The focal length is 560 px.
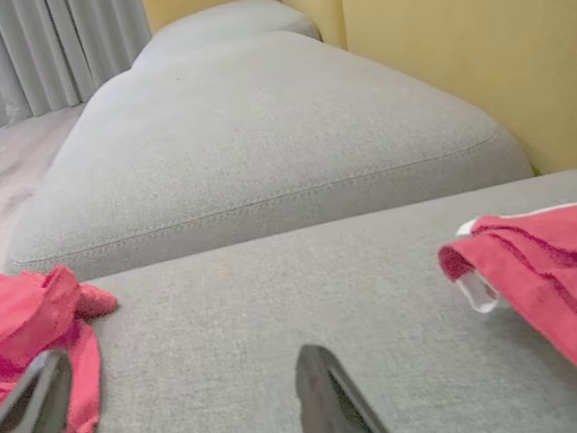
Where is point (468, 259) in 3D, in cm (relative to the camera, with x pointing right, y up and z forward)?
(6.7, -1.7, 23.0)

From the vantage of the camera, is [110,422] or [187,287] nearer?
[110,422]

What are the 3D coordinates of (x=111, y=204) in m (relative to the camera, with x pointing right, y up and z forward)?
(-0.183, 0.015, 0.575)

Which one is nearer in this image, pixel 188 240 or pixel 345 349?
pixel 345 349

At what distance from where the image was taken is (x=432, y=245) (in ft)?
1.085

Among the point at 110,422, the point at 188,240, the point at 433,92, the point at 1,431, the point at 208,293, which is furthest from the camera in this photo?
the point at 433,92

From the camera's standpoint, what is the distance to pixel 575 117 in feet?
1.882

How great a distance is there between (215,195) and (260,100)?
0.788 feet

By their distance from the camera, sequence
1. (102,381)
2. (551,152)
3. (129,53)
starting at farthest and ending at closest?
(129,53) → (551,152) → (102,381)

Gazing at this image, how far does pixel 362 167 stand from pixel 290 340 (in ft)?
1.128

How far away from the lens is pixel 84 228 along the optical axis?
1.812 ft

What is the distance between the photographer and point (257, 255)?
14.17 inches

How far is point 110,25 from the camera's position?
3.380 m

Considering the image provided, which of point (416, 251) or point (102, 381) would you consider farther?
point (416, 251)

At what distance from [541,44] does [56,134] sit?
2.603 meters

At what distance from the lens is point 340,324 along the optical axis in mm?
258

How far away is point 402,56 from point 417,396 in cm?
92.1

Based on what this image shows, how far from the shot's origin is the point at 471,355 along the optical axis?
227mm

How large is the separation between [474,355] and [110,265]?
39.3cm

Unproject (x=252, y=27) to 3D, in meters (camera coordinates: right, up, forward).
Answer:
(-0.115, 0.540, 1.756)

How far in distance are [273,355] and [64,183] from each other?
51.4 centimetres

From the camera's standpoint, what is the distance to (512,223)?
24.1 centimetres

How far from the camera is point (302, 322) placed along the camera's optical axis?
264 millimetres
